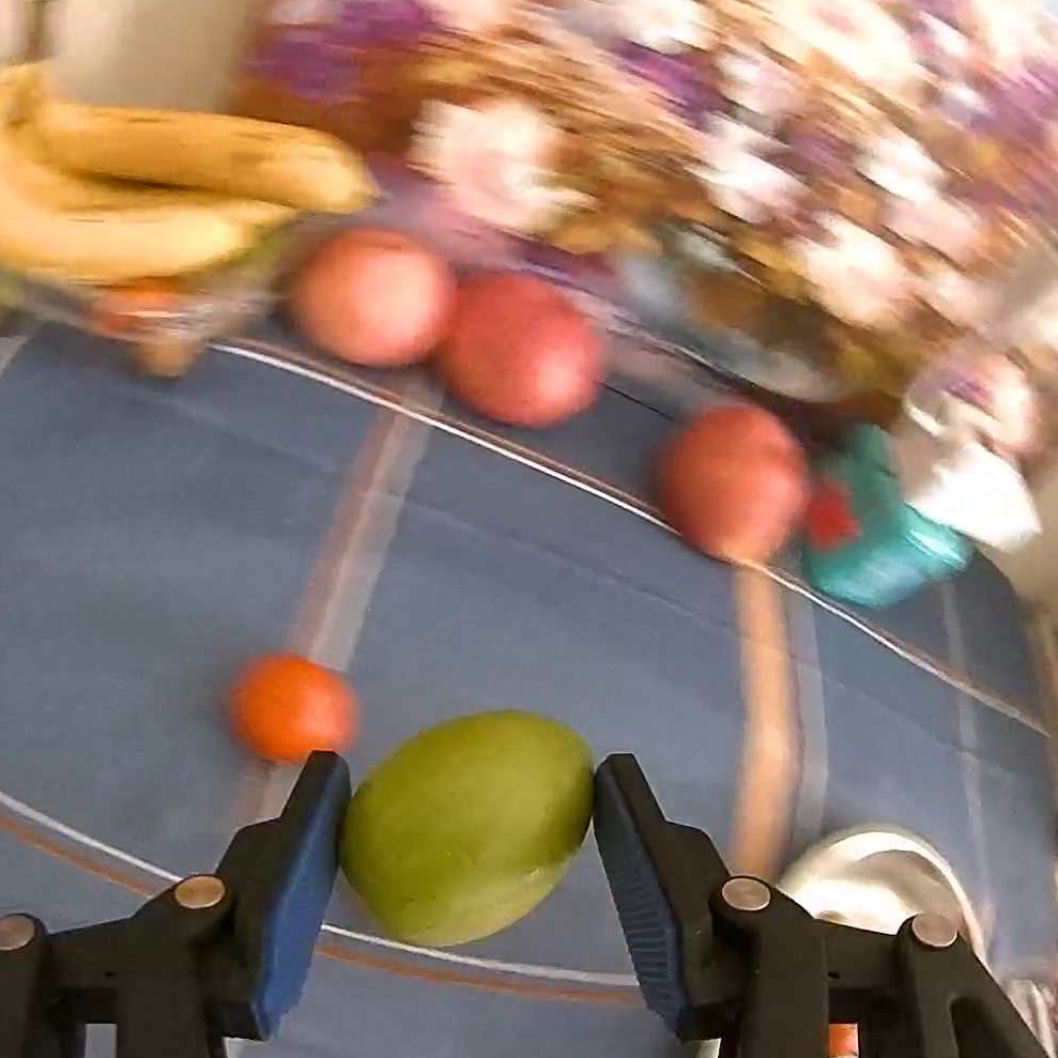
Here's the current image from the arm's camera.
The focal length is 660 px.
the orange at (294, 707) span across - 4cm
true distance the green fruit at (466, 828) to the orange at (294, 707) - 11cm
